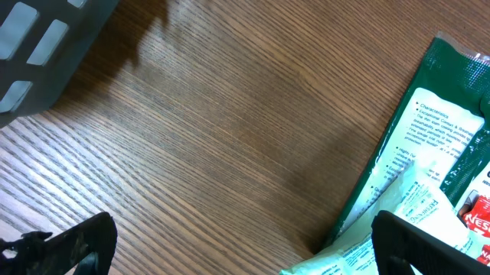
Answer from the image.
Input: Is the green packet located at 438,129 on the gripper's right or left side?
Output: right
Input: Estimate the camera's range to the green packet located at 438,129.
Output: ~6.9 inches
